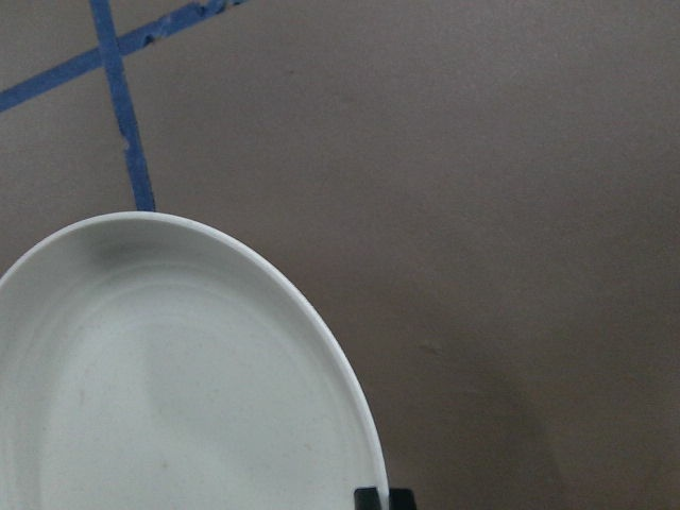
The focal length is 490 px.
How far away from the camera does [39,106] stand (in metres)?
0.24

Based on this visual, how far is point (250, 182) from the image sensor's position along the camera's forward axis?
207 millimetres

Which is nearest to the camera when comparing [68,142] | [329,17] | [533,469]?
[533,469]

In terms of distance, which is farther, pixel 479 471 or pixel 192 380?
pixel 192 380

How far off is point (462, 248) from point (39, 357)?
0.19 metres

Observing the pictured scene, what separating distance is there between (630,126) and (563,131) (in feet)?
0.07

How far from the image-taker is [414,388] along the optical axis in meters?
0.19

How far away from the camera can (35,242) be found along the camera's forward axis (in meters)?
0.24

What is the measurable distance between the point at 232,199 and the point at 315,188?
0.122ft

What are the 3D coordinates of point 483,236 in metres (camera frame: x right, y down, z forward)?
(0.053, -0.006, 0.183)

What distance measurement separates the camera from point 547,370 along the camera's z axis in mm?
177

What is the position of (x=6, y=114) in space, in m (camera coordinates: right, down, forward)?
(-0.165, -0.069, 0.241)

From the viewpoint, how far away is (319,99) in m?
0.20

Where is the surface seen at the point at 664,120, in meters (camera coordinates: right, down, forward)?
(0.111, -0.046, 0.168)

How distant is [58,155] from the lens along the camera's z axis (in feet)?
0.77

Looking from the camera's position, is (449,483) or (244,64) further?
(244,64)

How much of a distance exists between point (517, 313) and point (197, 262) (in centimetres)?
12.4

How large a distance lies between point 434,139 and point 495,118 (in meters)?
0.02

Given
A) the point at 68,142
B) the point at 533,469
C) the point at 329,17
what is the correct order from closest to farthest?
the point at 533,469, the point at 329,17, the point at 68,142

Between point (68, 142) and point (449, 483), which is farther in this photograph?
point (68, 142)

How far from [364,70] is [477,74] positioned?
0.143ft

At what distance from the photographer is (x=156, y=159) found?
0.720ft

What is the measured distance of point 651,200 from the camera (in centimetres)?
16.9
